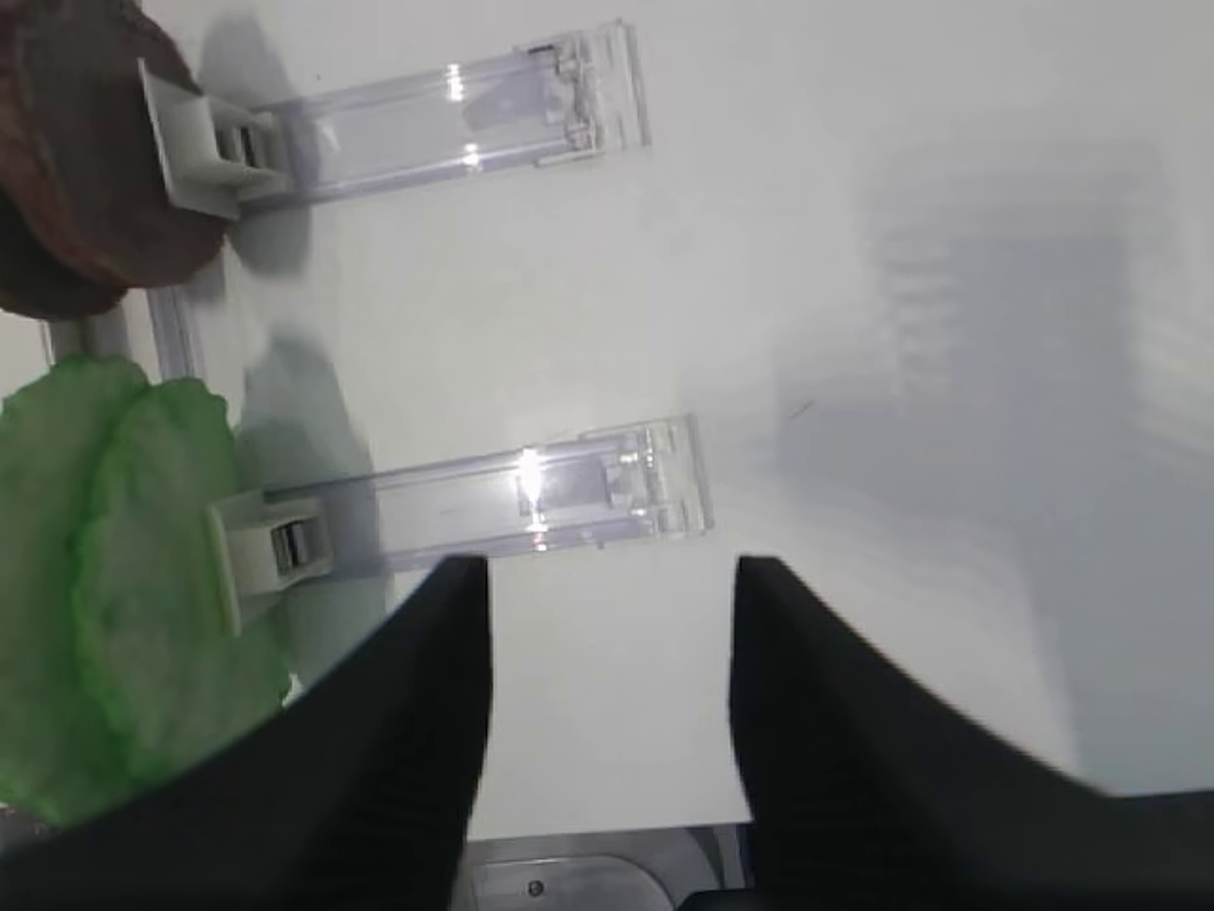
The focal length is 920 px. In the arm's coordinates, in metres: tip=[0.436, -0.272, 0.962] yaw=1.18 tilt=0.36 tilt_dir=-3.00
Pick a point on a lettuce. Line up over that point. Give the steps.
Lettuce: pixel (97, 570)
Where the gripper would land: (709, 464)
Gap right in the image ≈ -0.137 m
Gap up in the image ≈ -0.016 m
Image right, in the arm's axes = (cos(yaw), sin(yaw)) = (cos(1.18), sin(1.18)) = (0.381, 0.925)
Image up, in the arm's axes = (-sin(yaw), cos(yaw)) = (-0.925, 0.381)
Move = gap right * image right + gap up * image up = -0.137 * (0.381, 0.925) + (-0.016) * (-0.925, 0.381) = (-0.037, -0.133) m
Goal = tip + move = (0.436, -0.272) + (-0.037, -0.133) = (0.399, -0.405) m
Distance to move = sqrt((-0.037)^2 + (-0.133)^2) = 0.138 m
Lined up already (within 0.02 m)? 0.138 >= 0.02, so no
